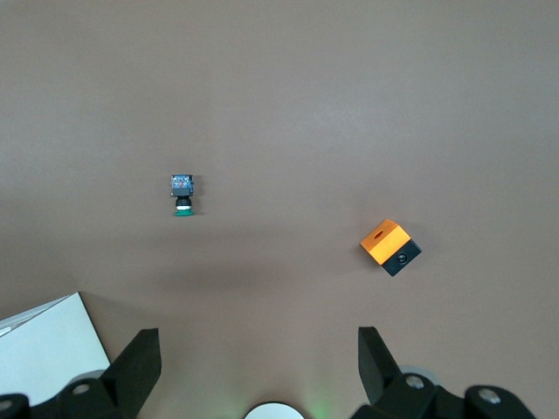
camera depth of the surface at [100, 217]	0.677 meters.
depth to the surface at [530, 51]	0.614 meters.
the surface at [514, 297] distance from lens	0.680 meters.
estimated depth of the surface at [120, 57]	0.633 meters.
